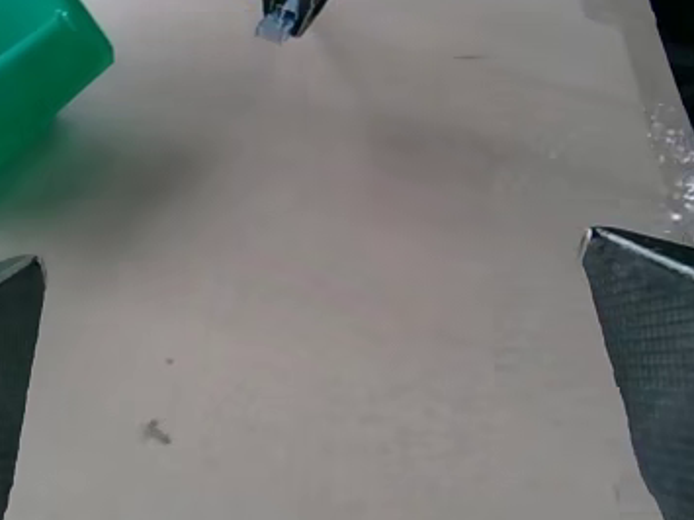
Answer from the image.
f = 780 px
camera-nearest of the surface at (616,47) and the surface at (620,274) ... The surface at (620,274).
which nearer the surface at (94,155) vs the surface at (149,517) ... The surface at (149,517).
the surface at (186,423) depth ... 8.3 in.
depth at the surface at (405,75) ... 15.5 in.
depth at the surface at (630,38) ... 18.6 in.
the surface at (620,274) → the surface at (186,423) length ... 5.7 in.
